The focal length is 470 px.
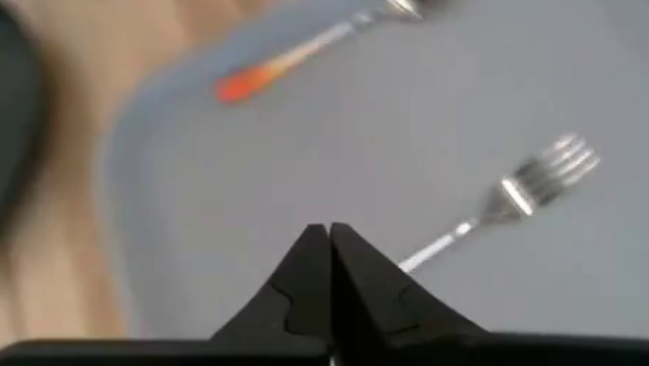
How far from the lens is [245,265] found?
0.269 meters

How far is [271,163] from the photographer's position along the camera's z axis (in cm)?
28.4

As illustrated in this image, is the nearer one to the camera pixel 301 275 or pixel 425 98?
pixel 301 275

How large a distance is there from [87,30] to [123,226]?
0.177 meters

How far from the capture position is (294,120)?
0.288 m

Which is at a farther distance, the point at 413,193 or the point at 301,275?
the point at 413,193

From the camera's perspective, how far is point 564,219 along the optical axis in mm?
242

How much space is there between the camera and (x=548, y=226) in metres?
0.243

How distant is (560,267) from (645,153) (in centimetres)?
7.0

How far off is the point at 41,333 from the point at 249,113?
0.195 metres

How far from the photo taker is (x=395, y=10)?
11.54 inches

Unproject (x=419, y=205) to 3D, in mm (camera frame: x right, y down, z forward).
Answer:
(50, 12, 259)

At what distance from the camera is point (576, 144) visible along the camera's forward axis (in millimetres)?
250

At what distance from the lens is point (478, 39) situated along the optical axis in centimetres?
27.7

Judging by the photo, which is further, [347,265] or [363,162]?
[363,162]

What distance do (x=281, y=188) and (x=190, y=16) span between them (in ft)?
0.501

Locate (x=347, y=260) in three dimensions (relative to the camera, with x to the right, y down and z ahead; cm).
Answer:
(0.4, 1.4, 8.7)
